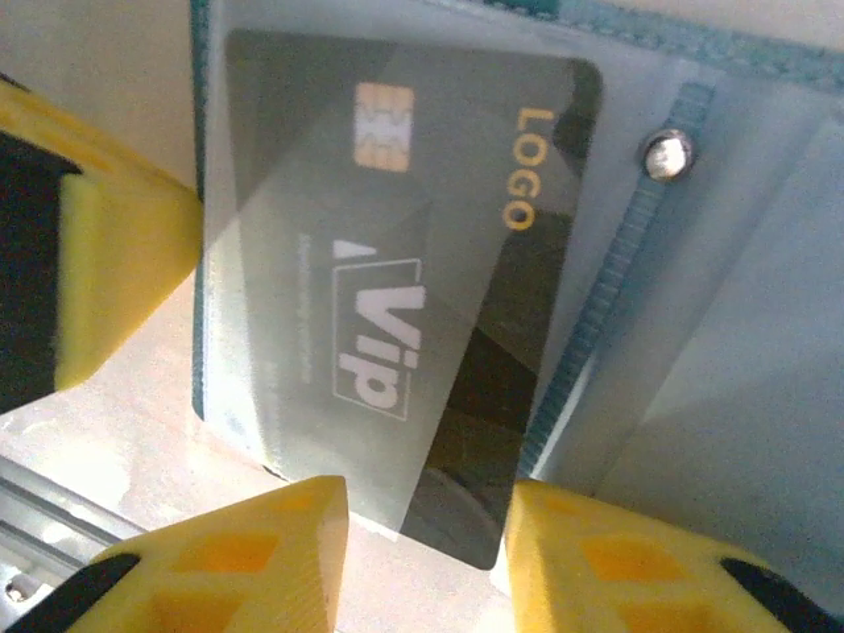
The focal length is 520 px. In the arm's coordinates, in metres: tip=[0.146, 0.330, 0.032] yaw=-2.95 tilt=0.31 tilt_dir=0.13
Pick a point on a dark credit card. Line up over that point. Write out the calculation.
Dark credit card: at (396, 264)
Going straight down, the gripper lands at: (438, 474)
Gap right in the picture ≈ -0.007 m
Gap up in the picture ≈ 0.043 m
Picture right, in the arm's axes = (cos(yaw), sin(yaw)) = (cos(-2.95), sin(-2.95)) = (-0.982, -0.190)
Picture up, in the arm's axes = (-sin(yaw), cos(yaw)) = (0.190, -0.982)
Move = gap right × picture right + gap up × picture up = -0.007 × (-0.982, -0.190) + 0.043 × (0.190, -0.982) = (0.015, -0.041) m
Goal = tip + move = (0.146, 0.330) + (0.015, -0.041) = (0.161, 0.289) m
Distance to move = √(0.015² + (-0.041)²) = 0.044 m
Lined up to begin with (within 0.02 m)? 0.044 ≥ 0.02, so no
